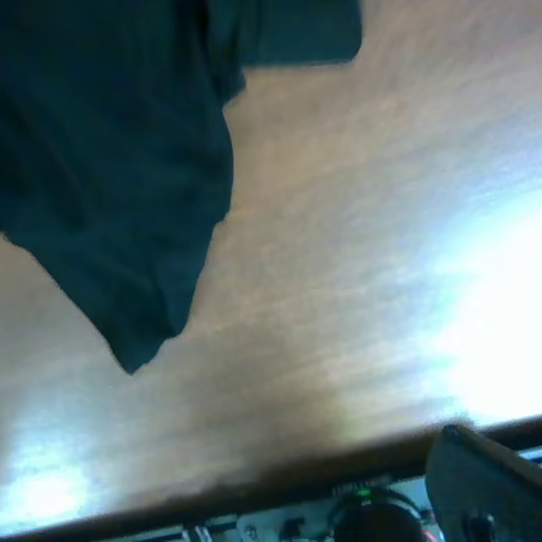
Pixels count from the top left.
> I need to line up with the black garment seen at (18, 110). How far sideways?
12.7 centimeters left
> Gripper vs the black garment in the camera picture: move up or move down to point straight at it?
up
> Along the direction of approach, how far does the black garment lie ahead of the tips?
about 27.8 centimeters
